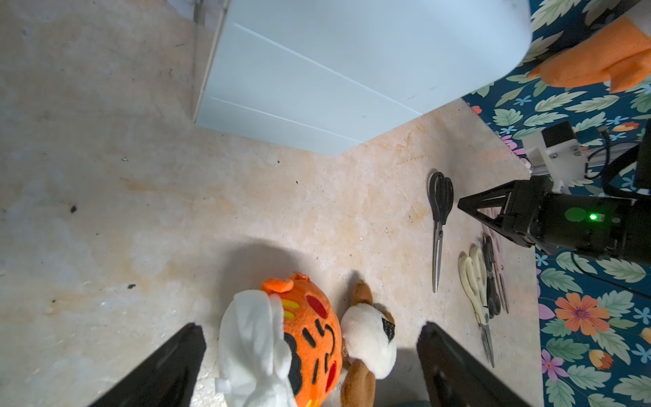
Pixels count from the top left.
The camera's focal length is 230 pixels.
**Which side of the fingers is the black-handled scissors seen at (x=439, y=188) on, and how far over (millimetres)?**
right: 201 millimetres

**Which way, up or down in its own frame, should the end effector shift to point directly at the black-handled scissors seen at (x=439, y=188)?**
down

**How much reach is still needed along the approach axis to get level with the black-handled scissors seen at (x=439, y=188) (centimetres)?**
approximately 27.5 centimetres

